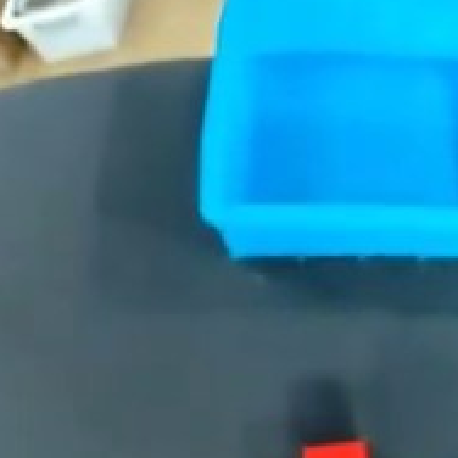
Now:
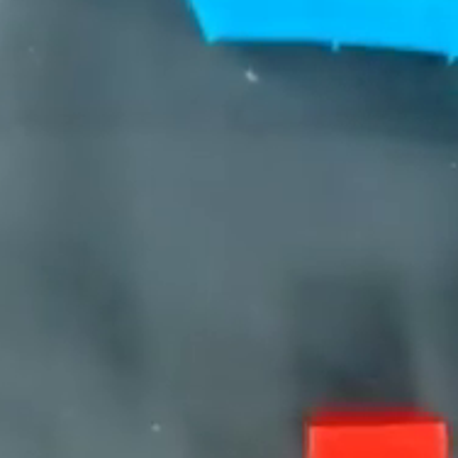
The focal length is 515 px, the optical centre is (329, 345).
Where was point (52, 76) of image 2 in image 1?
[149, 274]
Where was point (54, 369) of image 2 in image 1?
[170, 433]
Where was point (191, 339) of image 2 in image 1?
[243, 414]
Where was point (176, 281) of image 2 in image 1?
[233, 386]
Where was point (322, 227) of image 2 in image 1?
[303, 356]
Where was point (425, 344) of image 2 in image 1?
[357, 409]
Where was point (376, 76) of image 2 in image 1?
[324, 273]
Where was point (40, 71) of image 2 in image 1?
[140, 270]
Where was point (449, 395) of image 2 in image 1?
[372, 433]
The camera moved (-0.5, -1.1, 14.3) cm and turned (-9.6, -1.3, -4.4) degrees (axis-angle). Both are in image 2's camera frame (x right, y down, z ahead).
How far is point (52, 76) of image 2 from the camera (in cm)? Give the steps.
Match in image 1: (149, 274)
Lens distortion: too large to triangulate
Depth by eye ≈ 12.8 cm
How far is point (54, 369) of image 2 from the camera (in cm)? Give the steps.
Match in image 1: (170, 433)
Lens distortion: too large to triangulate
Depth by eye ≈ 12.9 cm
